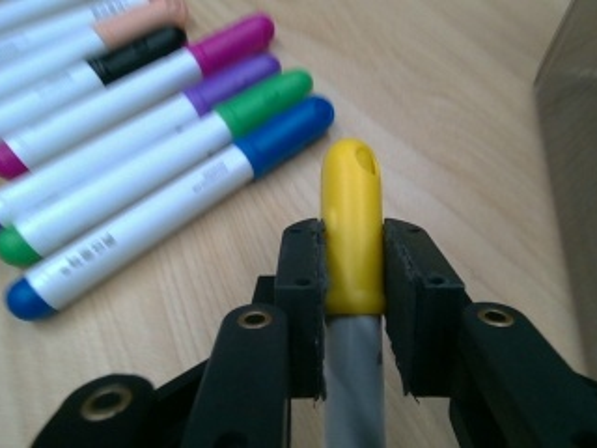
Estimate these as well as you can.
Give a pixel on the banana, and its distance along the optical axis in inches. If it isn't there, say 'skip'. skip
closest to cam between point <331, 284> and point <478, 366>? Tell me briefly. It looks like point <478, 366> is nearer.
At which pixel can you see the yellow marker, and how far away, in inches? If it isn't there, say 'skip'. <351, 224>, 4 inches
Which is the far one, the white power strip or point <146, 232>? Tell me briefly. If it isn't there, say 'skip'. skip
